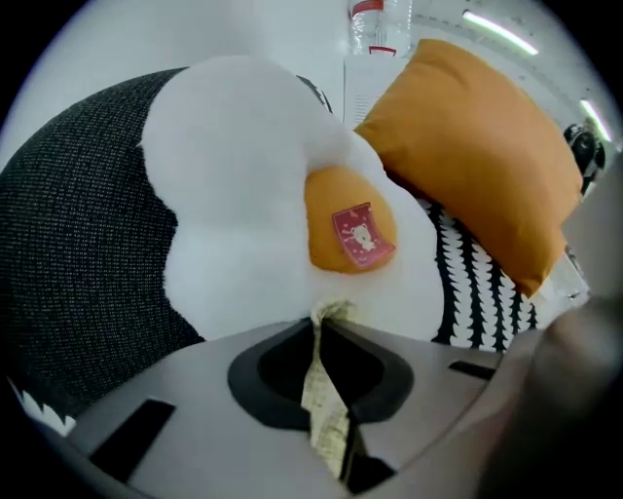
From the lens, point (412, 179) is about 0.190 metres away.
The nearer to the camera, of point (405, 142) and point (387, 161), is point (405, 142).
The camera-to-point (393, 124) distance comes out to 0.160 metres.
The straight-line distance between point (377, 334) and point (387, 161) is 0.234 metres.
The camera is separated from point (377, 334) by 0.078 metres.
